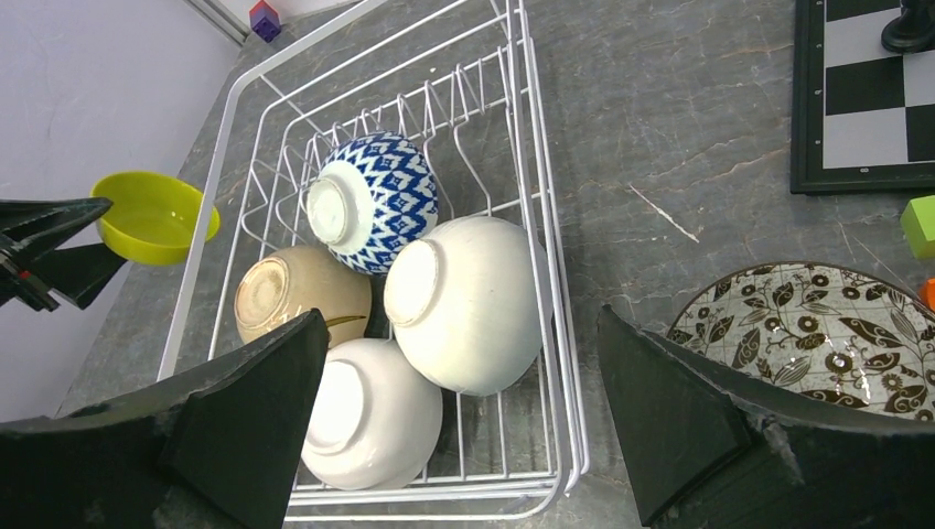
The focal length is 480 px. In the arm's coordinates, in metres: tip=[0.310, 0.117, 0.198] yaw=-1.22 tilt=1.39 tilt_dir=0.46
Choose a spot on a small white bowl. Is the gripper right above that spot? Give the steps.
Small white bowl: pixel (459, 292)
Going straight down, the gripper lands at: (567, 387)
Error right in the picture ≈ -0.051 m
Error up in the picture ≈ 0.055 m
Picture right, in the arm's axes = (cos(yaw), sin(yaw)) = (cos(-1.22), sin(-1.22)) = (0.344, -0.939)
Picture up, in the arm's axes = (-sin(yaw), cos(yaw)) = (0.939, 0.344)
Move = error right × picture right + error up × picture up = -0.051 × (0.344, -0.939) + 0.055 × (0.939, 0.344) = (0.034, 0.067) m
New position = tip + move = (0.310, 0.117) + (0.034, 0.067) = (0.344, 0.184) m
Distance to move = √(0.034² + 0.067²) = 0.075 m
Lined up (within 0.02 m)? 0.075 ≥ 0.02, so no
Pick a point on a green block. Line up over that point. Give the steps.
Green block: pixel (916, 219)
Going straight down, the gripper lands at: (567, 387)
Error right in the picture ≈ 0.171 m
Error up in the picture ≈ 0.077 m
Picture right, in the arm's axes = (cos(yaw), sin(yaw)) = (cos(-1.22), sin(-1.22)) = (0.344, -0.939)
Picture up, in the arm's axes = (-sin(yaw), cos(yaw)) = (0.939, 0.344)
Move = error right × picture right + error up × picture up = 0.171 × (0.344, -0.939) + 0.077 × (0.939, 0.344) = (0.131, -0.134) m
New position = tip + move = (0.310, 0.117) + (0.131, -0.134) = (0.441, -0.017) m
Distance to move = √(0.131² + (-0.134)²) = 0.187 m
Already lined up (within 0.02 m)? 0.187 ≥ 0.02, so no
